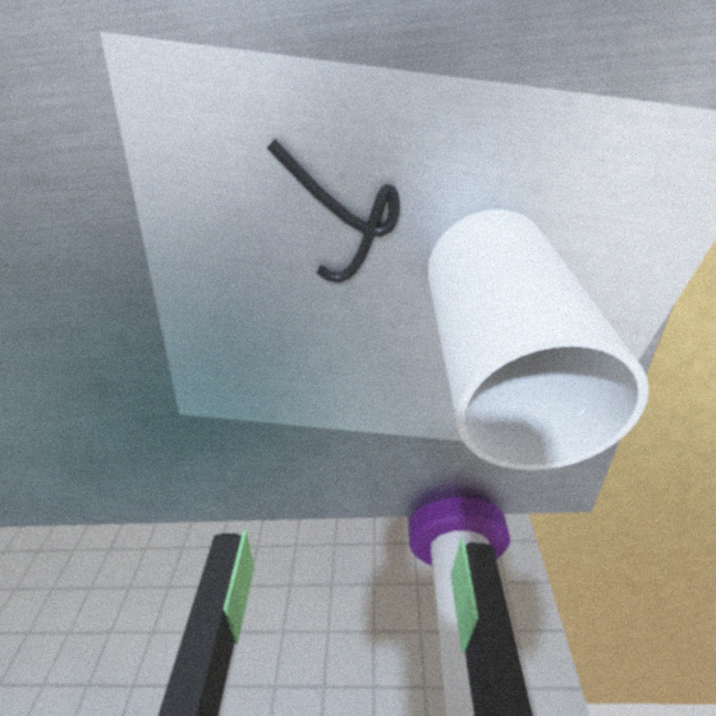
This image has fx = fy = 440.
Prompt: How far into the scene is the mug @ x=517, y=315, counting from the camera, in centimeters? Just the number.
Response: 15.7

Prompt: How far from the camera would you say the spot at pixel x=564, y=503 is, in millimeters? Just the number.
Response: 388

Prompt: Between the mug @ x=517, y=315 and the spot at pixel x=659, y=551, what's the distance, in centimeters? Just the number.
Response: 261.5

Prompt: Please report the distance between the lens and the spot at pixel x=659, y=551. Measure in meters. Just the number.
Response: 2.151

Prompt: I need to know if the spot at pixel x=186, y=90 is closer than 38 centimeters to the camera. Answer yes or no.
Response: Yes.

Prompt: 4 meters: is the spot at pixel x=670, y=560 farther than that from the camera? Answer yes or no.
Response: No.

